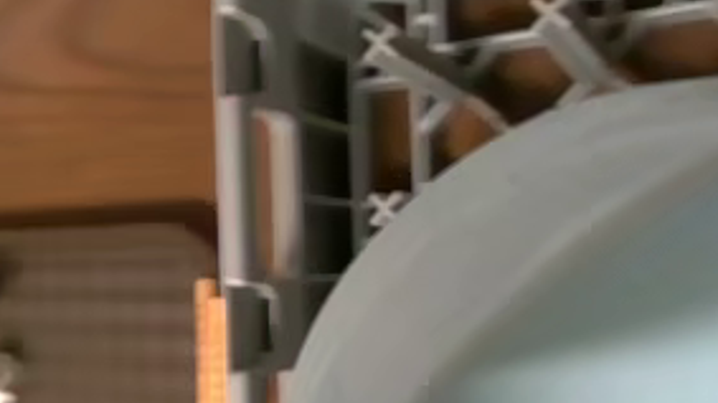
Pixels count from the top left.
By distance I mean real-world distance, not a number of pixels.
The estimated distance from pixel (x=285, y=234) to pixel (x=404, y=188) is 2.7 in.
From the lens, pixel (x=404, y=44) is about 12.8 in away.
The distance between the lens and pixel (x=404, y=188) is 13.9 in.
